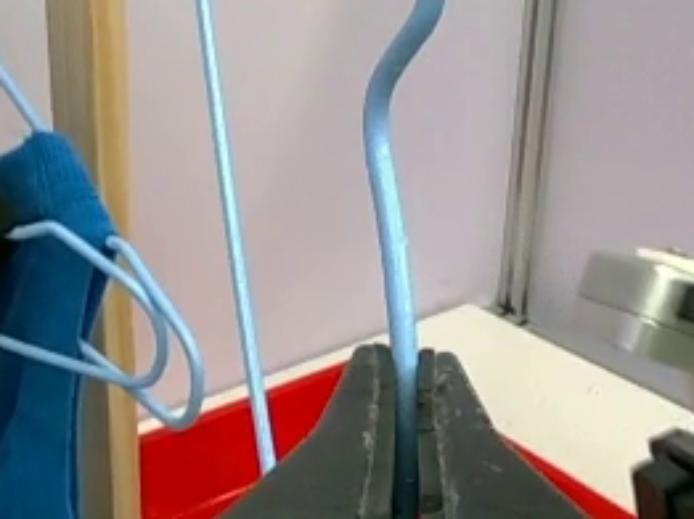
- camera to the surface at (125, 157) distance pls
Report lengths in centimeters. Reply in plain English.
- In camera coordinates, the surface at (125, 157) has a depth of 47.6 centimeters.
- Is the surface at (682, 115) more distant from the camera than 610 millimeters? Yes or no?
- Yes
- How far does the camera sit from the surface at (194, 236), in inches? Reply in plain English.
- The range from the camera to the surface at (194, 236) is 36.8 inches.
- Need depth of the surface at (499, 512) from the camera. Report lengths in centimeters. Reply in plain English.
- The distance between the lens and the surface at (499, 512) is 8.7 centimeters.
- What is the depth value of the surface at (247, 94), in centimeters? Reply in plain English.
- The depth of the surface at (247, 94) is 91.7 centimeters.
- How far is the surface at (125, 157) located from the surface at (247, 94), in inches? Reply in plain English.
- The estimated distance from the surface at (247, 94) to the surface at (125, 157) is 17.8 inches.
